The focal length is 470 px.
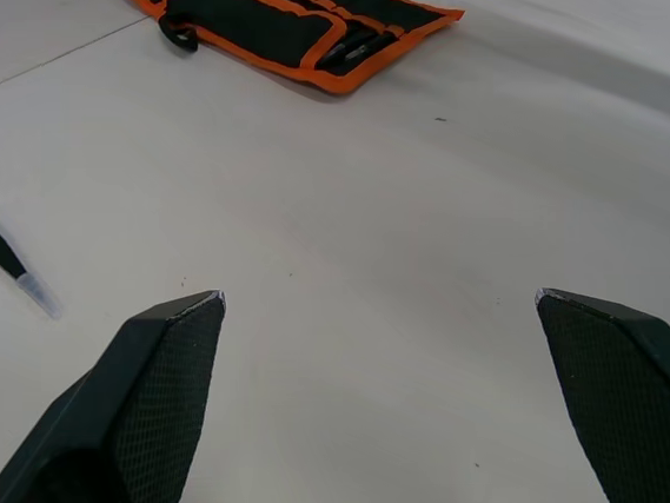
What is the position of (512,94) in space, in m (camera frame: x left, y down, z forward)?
(-0.126, -0.111, 0.328)

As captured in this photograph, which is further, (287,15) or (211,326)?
(287,15)

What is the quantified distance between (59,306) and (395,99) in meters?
0.233

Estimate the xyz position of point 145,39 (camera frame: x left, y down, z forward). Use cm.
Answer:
(14.5, -16.2, 35.6)

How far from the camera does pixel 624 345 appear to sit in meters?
0.070

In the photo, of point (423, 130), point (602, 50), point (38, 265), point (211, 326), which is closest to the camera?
point (211, 326)

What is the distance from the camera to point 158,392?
0.067 m

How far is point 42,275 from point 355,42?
9.45 inches

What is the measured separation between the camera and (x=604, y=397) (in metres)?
0.076

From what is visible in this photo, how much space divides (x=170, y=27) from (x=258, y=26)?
0.066 m

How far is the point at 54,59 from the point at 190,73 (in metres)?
0.101

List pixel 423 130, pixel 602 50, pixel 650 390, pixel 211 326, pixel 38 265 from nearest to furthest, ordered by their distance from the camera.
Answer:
1. pixel 650 390
2. pixel 211 326
3. pixel 38 265
4. pixel 423 130
5. pixel 602 50

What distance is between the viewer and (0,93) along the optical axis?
299mm

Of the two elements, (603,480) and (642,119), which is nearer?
(603,480)

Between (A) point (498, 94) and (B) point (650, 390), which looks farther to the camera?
(A) point (498, 94)

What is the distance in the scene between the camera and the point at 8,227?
0.223 m

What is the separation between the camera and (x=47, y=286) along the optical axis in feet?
0.662

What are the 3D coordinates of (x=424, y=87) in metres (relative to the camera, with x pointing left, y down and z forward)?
(-0.063, -0.115, 0.327)

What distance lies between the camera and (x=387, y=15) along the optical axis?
0.354m

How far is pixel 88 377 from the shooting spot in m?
0.063

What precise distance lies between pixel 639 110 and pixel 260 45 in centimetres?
27.2

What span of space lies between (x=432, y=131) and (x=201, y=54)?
18.2cm

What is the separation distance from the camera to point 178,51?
346 millimetres
